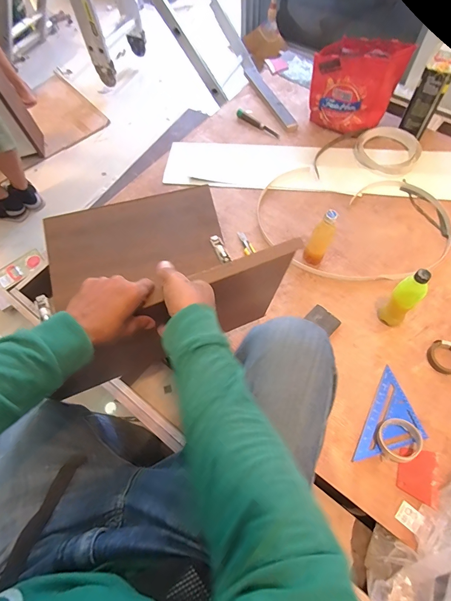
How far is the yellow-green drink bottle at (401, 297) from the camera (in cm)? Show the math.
Endpoints: (429, 271), (382, 322)
Real size: about 17.0 cm
Size in the image = sqrt((429 - 382)^2 + (322 - 271)^2) = 69 px
Focal length: about 330 px
Depth = focal length * real size / size in the image = 330 * 17.0 / 69 = 81.3 cm
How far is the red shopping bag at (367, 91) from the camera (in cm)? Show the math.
Endpoints: (314, 55), (412, 54)
Real size: about 33.2 cm
Size in the image = sqrt((412 - 314)^2 + (55 - 54)^2) = 98 px
Depth = focal length * real size / size in the image = 330 * 33.2 / 98 = 111.8 cm
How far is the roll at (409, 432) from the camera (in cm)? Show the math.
Endpoints: (375, 440), (423, 440)
Real size: about 11.0 cm
Size in the image = 423 - 375 = 48 px
Depth = focal length * real size / size in the image = 330 * 11.0 / 48 = 75.6 cm
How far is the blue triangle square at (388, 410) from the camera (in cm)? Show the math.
Endpoints: (388, 366), (354, 462)
Real size: about 23.9 cm
Size in the image = sqrt((388 - 354)^2 + (462 - 366)^2) = 102 px
Depth = focal length * real size / size in the image = 330 * 23.9 / 102 = 77.3 cm
